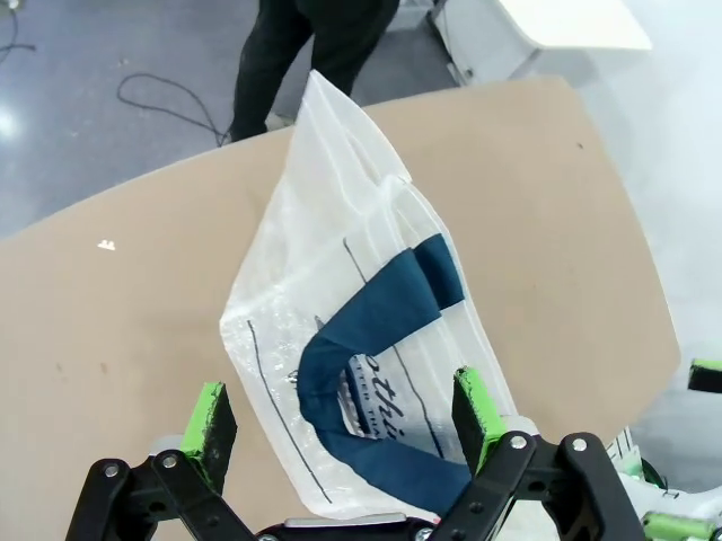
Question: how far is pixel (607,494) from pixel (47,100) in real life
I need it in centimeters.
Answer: That's roughly 191.9 cm.

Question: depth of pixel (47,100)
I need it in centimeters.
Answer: Pixel (47,100) sits about 121.2 cm away.

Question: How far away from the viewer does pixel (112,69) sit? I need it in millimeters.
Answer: Its depth is about 1303 mm.

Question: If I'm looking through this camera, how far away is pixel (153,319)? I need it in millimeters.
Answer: Close to 392 mm.

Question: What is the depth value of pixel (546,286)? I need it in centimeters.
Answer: Estimated at 51.6 cm.

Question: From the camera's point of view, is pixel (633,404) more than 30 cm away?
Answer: yep

